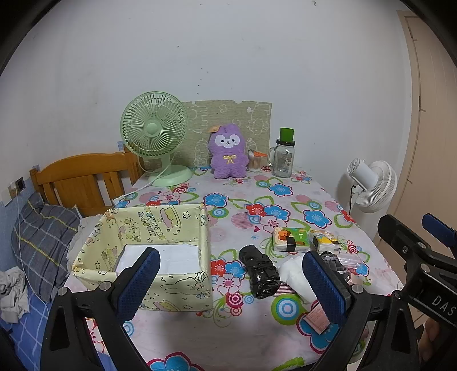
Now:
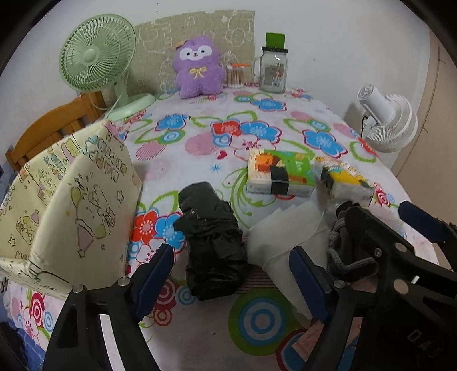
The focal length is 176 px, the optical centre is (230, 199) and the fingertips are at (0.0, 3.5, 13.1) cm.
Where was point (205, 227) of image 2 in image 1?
[260, 264]
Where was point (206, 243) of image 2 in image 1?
[262, 271]
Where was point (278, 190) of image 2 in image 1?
[290, 249]
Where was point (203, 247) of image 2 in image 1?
[261, 273]
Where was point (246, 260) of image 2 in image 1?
[279, 278]
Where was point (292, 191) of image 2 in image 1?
[297, 249]
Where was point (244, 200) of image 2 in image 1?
[272, 254]
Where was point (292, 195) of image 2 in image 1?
[297, 252]
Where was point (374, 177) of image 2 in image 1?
[349, 237]
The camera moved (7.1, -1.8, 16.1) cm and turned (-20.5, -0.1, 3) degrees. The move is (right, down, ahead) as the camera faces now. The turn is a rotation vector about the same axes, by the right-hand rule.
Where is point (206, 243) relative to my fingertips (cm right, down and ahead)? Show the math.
Match in image 1: (262, 271)
Lens distortion: too large to triangulate
Depth ≈ 12.1 cm
Right of the camera = (x - centre x) × depth / focal length = (206 - 230) × 12.1 / 176 = -1.6 cm
Down from the camera = (y - centre y) × depth / focal length = (243 - 199) × 12.1 / 176 = 3.0 cm
From the fingertips = (right, down, depth) - fingertips = (-1.6, 3.0, 12.1) - (0.0, 3.5, 13.1) = (-1.6, -0.5, -1.0) cm
Between the fingers? yes
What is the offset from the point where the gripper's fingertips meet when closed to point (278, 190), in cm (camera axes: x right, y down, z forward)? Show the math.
Match in image 1: (290, 249)
Lens distortion: too large to triangulate
Depth ≈ 17.8 cm
Right of the camera ≈ 5.0 cm
Down from the camera ≈ -1.0 cm
From the fingertips = (right, down, depth) - fingertips = (5.0, -1.0, 17.8) - (0.0, 3.5, 13.1) = (5.0, -4.5, 4.7) cm
Between the fingers? no
